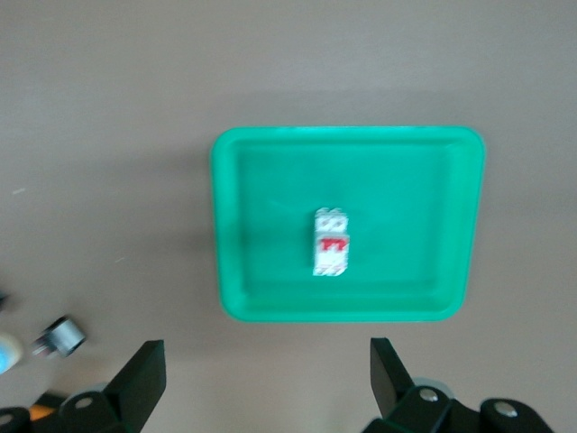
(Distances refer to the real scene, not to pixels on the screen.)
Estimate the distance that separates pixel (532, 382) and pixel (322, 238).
Close to 431 mm.
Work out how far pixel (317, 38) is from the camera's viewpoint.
It's about 411 mm away.
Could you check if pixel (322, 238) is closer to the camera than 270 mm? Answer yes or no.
no
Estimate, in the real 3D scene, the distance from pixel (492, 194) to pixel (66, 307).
Roughly 627 mm in a straight line.
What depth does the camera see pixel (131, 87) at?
Its depth is about 428 mm.
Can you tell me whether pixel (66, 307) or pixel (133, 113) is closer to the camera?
pixel (133, 113)
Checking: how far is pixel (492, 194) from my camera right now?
Its depth is about 460 mm.
